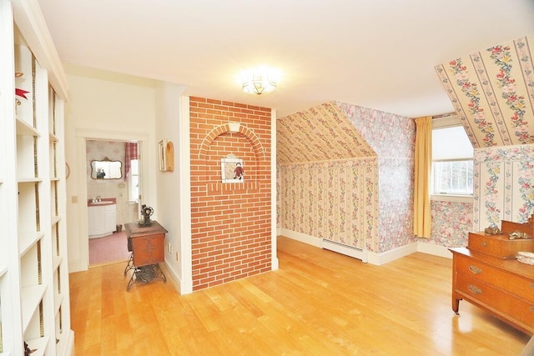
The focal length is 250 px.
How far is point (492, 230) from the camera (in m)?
2.201
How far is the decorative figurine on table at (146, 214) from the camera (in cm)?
333.4
